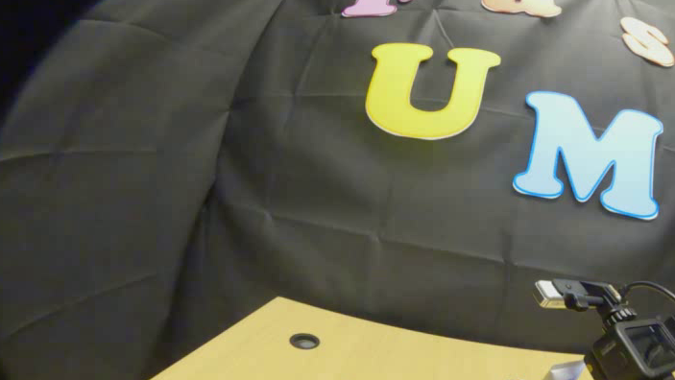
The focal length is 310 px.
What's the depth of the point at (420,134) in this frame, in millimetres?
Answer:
807 millimetres or so.
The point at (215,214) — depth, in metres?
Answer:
Maybe 0.972 metres.
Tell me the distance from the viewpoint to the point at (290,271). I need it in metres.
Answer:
Its depth is about 0.852 metres.
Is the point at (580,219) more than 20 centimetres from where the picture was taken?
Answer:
yes
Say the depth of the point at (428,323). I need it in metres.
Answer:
It's roughly 0.696 metres from the lens.
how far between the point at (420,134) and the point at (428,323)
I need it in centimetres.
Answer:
57.8 centimetres or so.
